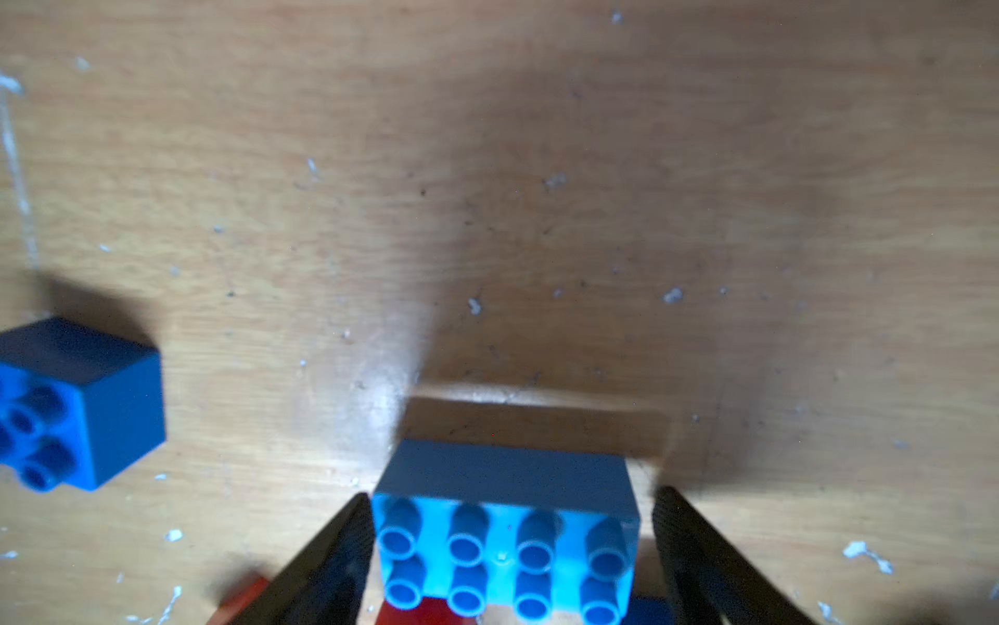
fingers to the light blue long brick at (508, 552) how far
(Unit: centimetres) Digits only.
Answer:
1.1
